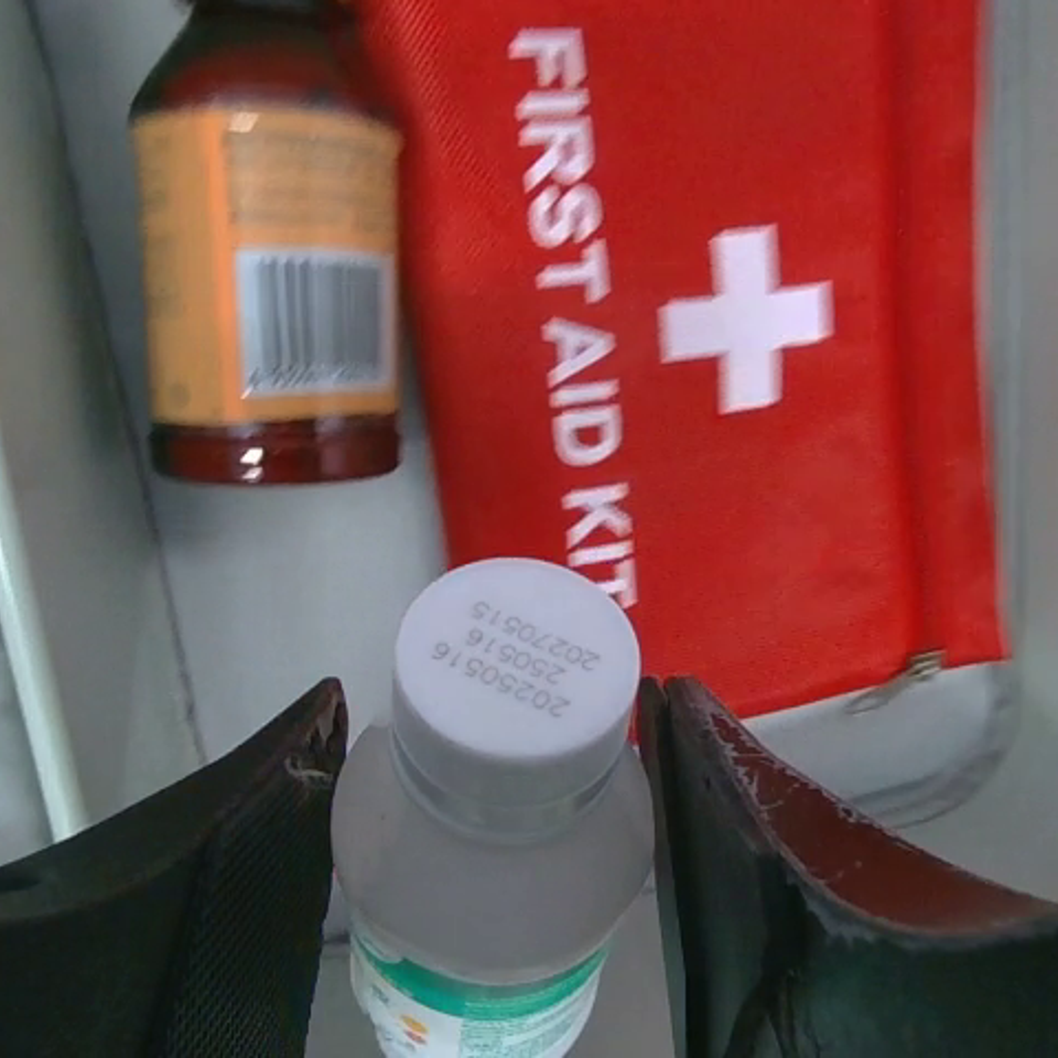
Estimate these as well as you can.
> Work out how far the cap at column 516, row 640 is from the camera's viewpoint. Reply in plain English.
About 112 mm from the camera.
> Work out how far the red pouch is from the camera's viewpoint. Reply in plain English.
About 185 mm from the camera.
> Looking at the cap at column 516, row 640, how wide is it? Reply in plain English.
I'd say 27 mm.
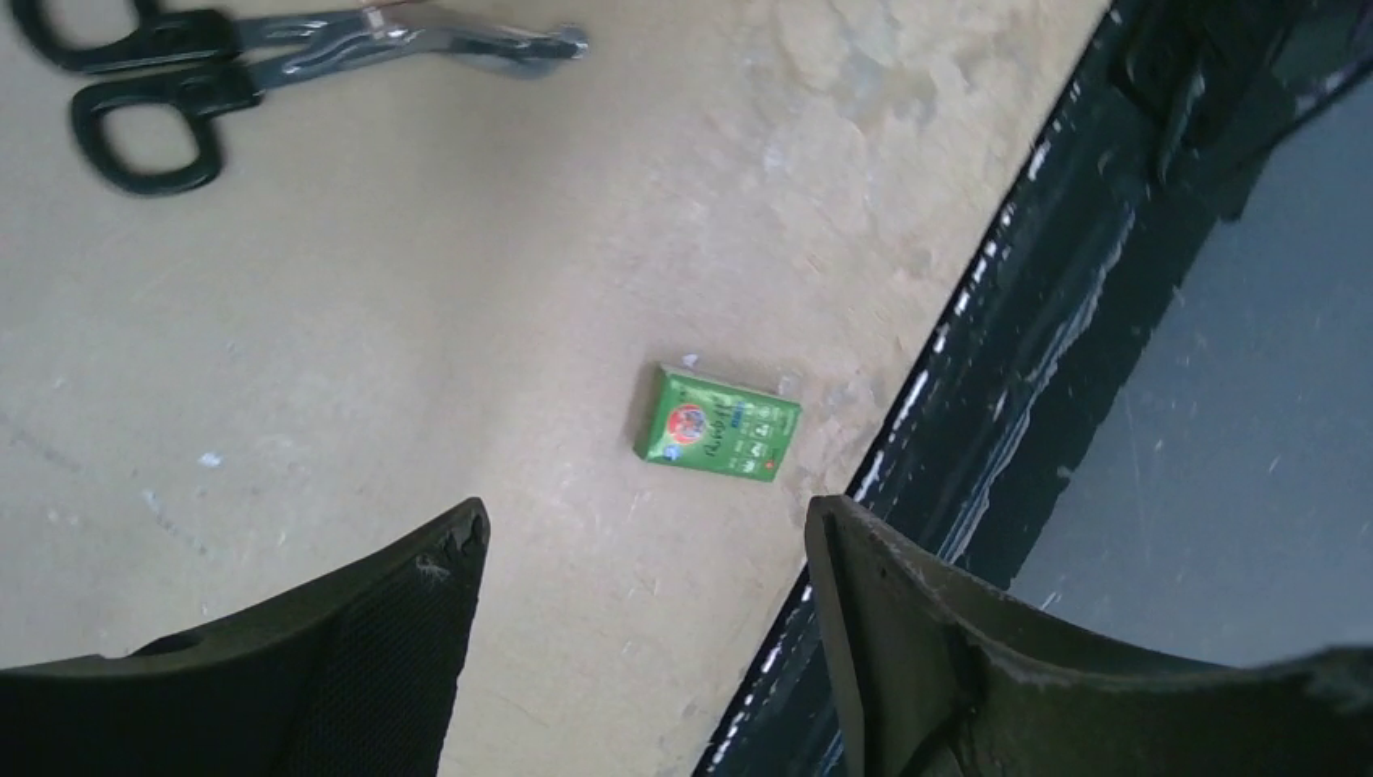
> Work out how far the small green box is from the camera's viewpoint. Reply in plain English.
About 263 mm from the camera.
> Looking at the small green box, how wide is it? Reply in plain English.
I'd say 33 mm.
